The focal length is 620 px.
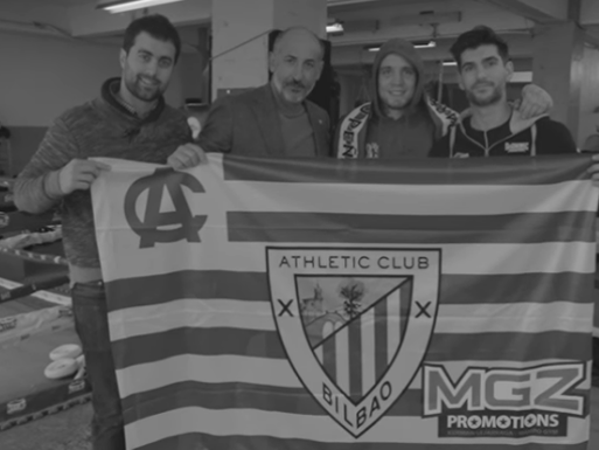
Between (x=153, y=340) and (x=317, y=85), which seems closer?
(x=153, y=340)

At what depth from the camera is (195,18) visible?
9.01m

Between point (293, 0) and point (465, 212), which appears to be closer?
point (465, 212)

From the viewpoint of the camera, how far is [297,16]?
5.03m

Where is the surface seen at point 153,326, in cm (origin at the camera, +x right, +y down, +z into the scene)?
(-50, 35, 216)

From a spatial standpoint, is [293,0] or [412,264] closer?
[412,264]

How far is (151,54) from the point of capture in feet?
7.03

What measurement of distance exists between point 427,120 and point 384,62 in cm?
29

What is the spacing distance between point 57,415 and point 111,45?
1083 centimetres

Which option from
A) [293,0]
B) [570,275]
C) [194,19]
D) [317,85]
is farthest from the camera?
[194,19]

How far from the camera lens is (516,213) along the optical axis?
2.10m

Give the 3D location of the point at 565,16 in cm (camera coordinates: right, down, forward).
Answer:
(352, -275, 814)

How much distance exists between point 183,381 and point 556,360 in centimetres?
129

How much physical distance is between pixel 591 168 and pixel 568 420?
0.85 metres

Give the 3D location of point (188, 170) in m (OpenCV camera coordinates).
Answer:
(-0.38, -0.19, 2.15)

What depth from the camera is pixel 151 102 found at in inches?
86.2

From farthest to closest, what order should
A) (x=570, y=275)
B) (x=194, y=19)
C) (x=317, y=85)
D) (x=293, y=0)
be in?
(x=194, y=19) > (x=293, y=0) > (x=317, y=85) > (x=570, y=275)

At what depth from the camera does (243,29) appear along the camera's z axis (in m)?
5.01

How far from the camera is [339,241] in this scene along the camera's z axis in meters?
2.13

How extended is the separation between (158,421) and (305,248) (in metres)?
0.79

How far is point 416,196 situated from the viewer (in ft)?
6.95

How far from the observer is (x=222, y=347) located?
2.20 m

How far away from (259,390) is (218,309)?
1.05 feet
